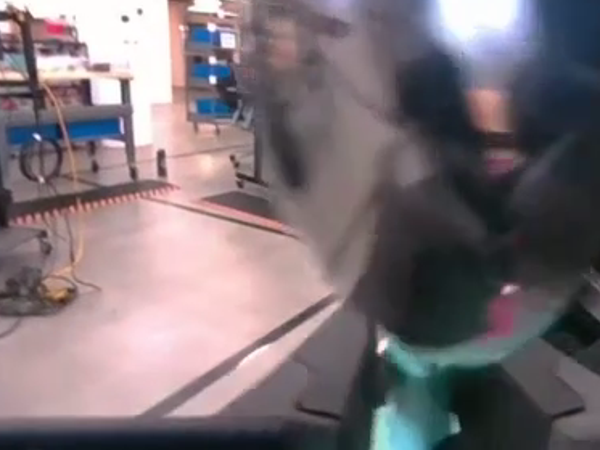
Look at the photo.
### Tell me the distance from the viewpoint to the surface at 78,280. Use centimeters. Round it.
The surface at 78,280 sits 297 centimeters from the camera.

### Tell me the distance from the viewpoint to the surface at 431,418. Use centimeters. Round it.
The surface at 431,418 sits 9 centimeters from the camera.

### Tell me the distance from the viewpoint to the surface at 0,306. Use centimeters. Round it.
The surface at 0,306 sits 266 centimeters from the camera.

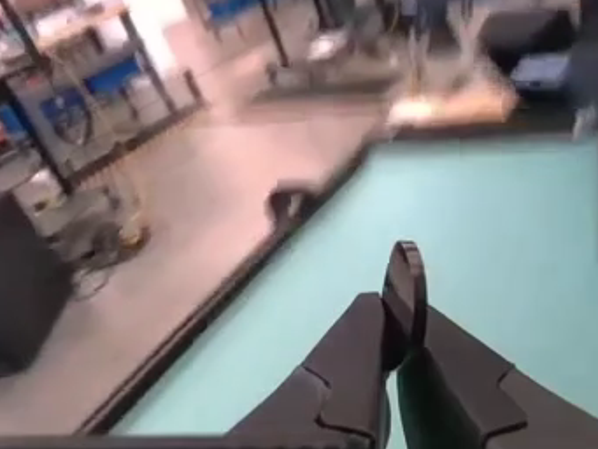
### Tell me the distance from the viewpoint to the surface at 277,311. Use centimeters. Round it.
The surface at 277,311 sits 57 centimeters from the camera.

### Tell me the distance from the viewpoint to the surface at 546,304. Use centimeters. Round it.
The surface at 546,304 sits 44 centimeters from the camera.

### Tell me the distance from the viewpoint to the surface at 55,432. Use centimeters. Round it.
The surface at 55,432 sits 194 centimeters from the camera.

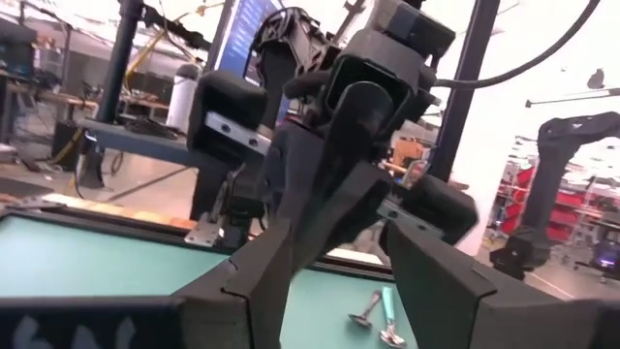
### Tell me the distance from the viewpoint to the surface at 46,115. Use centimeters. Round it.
The surface at 46,115 sits 377 centimeters from the camera.

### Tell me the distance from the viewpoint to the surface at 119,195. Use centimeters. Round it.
The surface at 119,195 sits 330 centimeters from the camera.

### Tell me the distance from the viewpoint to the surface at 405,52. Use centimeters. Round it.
The surface at 405,52 sits 19 centimeters from the camera.

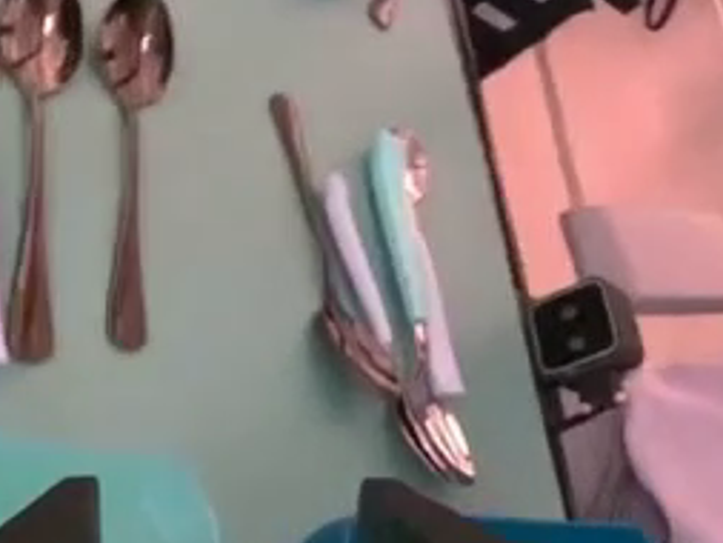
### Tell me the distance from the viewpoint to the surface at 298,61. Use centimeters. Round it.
The surface at 298,61 sits 51 centimeters from the camera.

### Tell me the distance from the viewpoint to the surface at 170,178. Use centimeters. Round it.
The surface at 170,178 sits 40 centimeters from the camera.

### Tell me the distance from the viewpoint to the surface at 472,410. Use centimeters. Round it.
The surface at 472,410 sits 48 centimeters from the camera.

